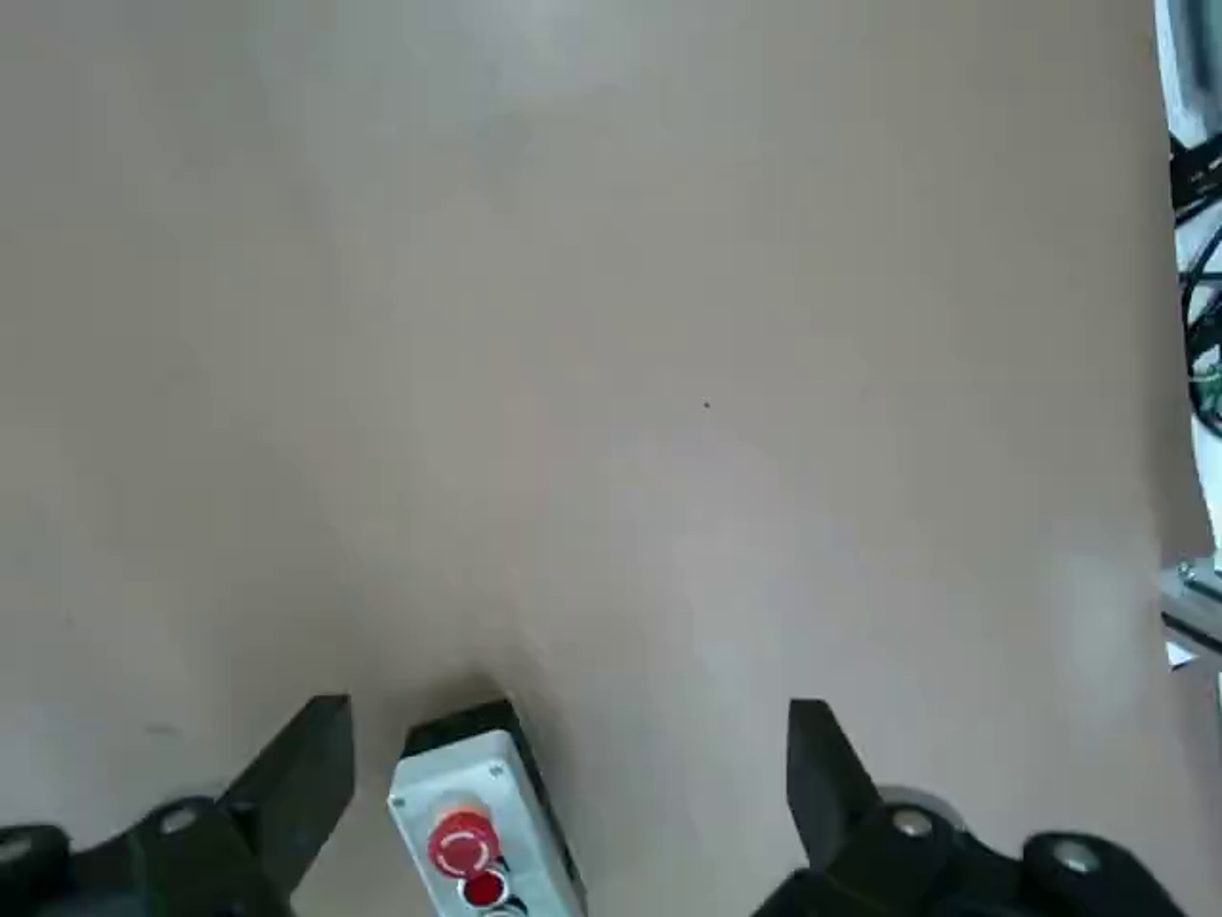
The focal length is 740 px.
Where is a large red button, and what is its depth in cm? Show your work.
Position in the image: (464, 845)
Edges: (439, 869), (487, 820)
Size in the image = √((487 − 439)² + (869 − 820)²) = 69 px
Physical size ≈ 3.6 cm
Distance from the camera = focal length × physical size / size in the image = 740 × 3.6 / 69 = 38.6 cm
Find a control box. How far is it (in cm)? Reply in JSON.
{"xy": [468, 801], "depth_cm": 41.3}
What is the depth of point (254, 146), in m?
0.388
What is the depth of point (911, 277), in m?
0.430
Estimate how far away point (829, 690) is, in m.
0.492
